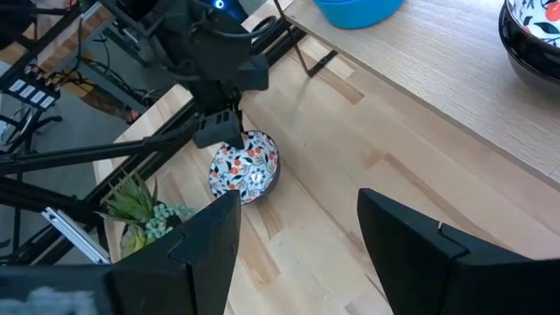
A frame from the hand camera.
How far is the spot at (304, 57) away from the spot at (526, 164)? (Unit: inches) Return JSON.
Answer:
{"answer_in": 16.3}
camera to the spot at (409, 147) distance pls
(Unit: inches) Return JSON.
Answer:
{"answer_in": 15.1}
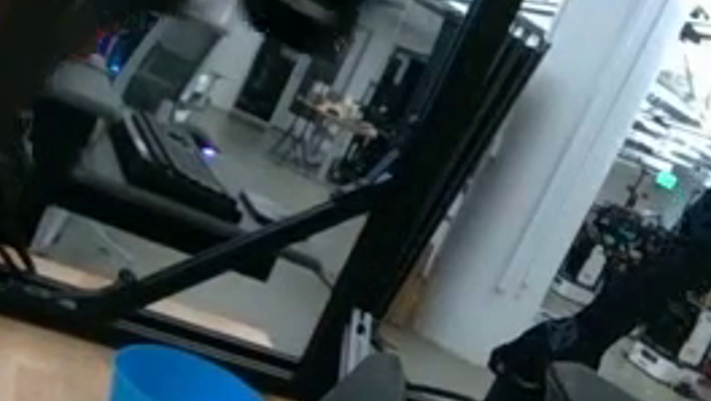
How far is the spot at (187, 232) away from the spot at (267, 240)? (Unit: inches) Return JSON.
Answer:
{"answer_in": 5.0}
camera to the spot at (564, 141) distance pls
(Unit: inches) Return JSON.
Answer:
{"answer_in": 139.6}
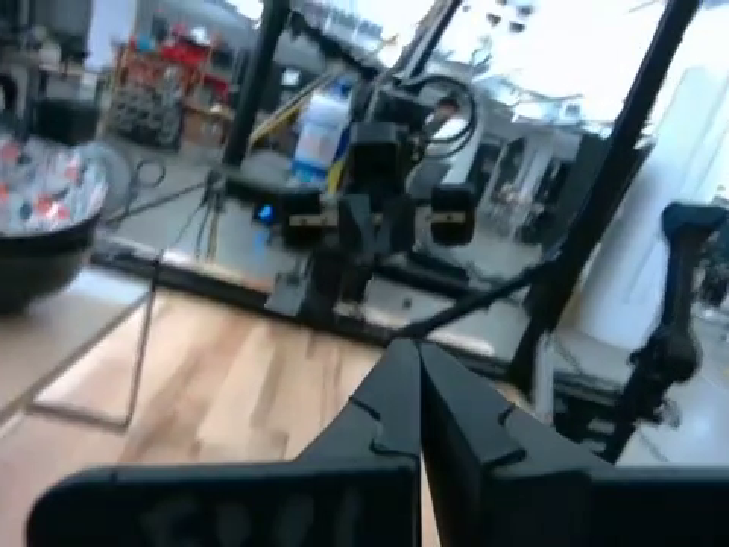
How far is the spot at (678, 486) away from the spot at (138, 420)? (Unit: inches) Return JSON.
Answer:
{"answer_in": 19.0}
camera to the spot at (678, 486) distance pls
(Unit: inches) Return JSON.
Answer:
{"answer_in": 1.4}
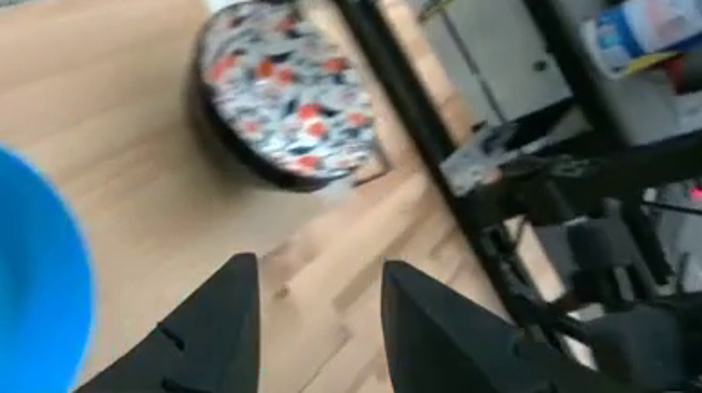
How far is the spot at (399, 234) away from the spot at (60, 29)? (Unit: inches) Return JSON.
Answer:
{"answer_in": 19.6}
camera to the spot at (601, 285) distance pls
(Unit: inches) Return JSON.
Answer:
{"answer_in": 19.1}
